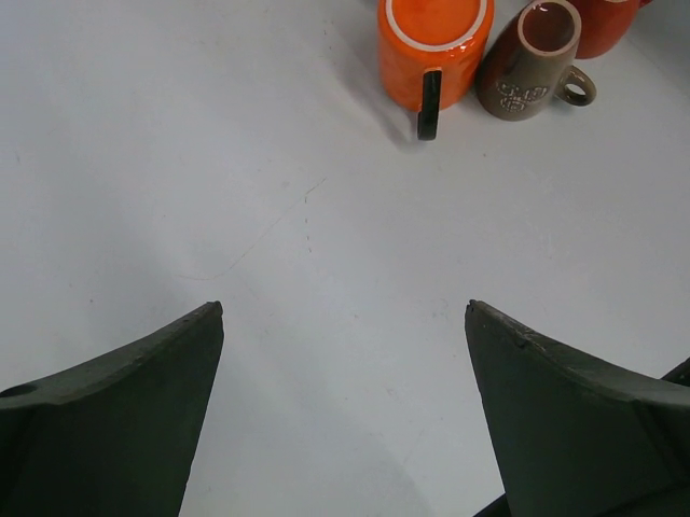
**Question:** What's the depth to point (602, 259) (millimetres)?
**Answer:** 352mm

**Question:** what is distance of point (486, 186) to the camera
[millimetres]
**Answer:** 365mm

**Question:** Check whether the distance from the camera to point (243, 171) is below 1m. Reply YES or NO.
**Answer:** YES

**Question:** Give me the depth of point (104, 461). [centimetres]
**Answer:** 7.8cm

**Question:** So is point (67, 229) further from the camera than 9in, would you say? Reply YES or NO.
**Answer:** YES

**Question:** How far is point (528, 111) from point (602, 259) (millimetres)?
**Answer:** 138mm

